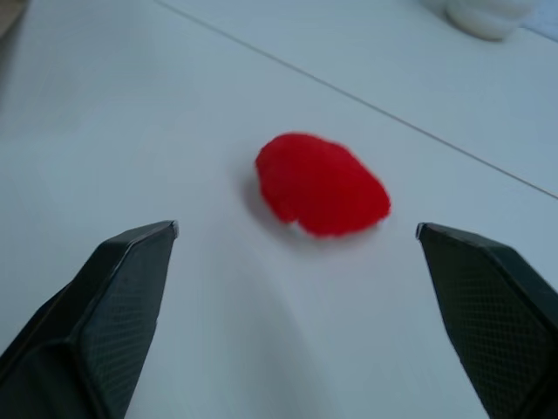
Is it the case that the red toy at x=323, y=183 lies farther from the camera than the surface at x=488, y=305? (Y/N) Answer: Y
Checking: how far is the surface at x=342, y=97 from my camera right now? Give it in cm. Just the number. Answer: 29.3
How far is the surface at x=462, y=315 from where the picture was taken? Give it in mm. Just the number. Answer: 78
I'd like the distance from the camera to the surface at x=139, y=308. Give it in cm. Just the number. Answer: 7.3
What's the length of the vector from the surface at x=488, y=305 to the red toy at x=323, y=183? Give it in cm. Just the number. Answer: 11.6
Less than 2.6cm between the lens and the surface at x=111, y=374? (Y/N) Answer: N
